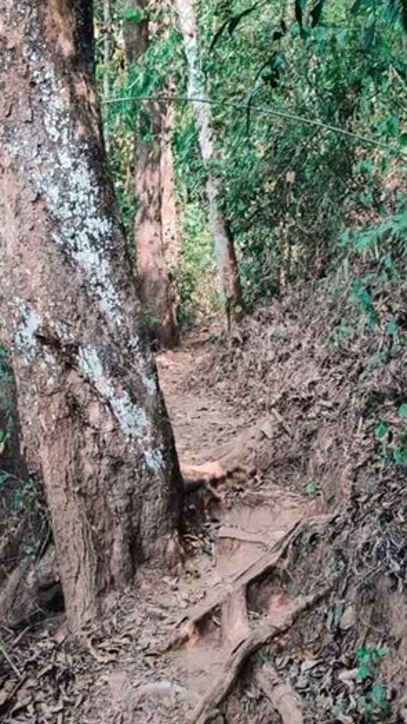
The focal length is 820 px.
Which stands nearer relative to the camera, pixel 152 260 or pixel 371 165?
pixel 371 165

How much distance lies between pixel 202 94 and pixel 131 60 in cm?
259

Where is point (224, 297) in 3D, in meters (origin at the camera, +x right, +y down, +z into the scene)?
(0.23, -0.70, 8.98)

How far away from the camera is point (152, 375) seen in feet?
14.9

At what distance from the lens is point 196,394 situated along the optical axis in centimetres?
823

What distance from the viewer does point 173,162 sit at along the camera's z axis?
11295 mm

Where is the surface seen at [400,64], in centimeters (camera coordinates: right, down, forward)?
(129, -194, 535)

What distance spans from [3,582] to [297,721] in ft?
6.99

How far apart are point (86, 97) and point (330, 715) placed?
10.4 ft

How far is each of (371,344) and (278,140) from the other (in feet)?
10.3

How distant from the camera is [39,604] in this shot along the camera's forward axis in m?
4.58

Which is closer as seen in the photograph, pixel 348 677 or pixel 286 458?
pixel 348 677

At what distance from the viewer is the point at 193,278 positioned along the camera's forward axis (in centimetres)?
1186

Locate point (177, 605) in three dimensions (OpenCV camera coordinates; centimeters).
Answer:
(-14, 130, 438)

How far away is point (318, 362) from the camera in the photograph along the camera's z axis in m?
6.21

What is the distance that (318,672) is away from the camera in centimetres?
356

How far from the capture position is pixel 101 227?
432 cm

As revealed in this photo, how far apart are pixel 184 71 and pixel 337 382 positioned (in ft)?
14.4

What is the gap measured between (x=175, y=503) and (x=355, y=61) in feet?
12.8

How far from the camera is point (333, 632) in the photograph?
369cm

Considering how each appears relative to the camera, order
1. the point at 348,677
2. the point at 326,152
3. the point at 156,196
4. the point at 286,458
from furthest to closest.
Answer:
the point at 156,196, the point at 326,152, the point at 286,458, the point at 348,677

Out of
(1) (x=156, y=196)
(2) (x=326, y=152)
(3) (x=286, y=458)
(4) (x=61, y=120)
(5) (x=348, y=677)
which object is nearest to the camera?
(5) (x=348, y=677)

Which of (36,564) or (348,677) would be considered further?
(36,564)
